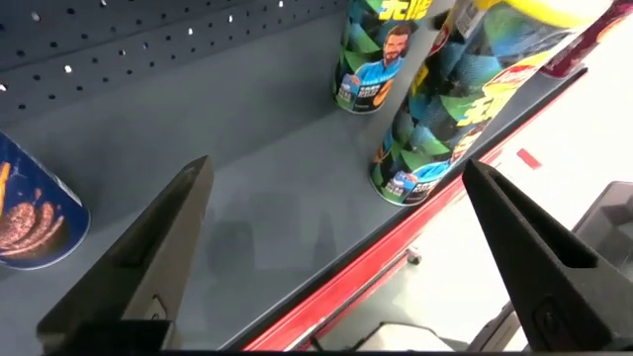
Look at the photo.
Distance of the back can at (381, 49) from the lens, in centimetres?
30.0 cm
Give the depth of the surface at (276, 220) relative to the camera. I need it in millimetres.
290 mm
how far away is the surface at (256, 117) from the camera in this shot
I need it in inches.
13.7 in
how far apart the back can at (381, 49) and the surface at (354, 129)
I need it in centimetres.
9.0 cm
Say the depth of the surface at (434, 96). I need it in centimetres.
22.2 cm
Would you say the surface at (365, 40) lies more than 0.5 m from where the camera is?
no
